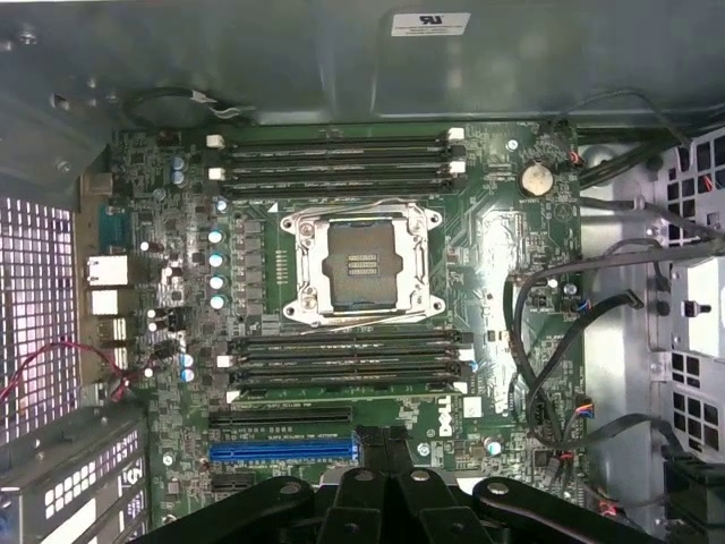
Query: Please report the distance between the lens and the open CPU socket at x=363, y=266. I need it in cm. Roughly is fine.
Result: 29 cm.
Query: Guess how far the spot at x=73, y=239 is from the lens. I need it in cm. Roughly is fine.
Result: Maybe 25 cm.
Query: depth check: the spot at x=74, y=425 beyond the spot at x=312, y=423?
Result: no
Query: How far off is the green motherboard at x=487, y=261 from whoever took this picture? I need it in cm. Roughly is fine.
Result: I'd say 29 cm.
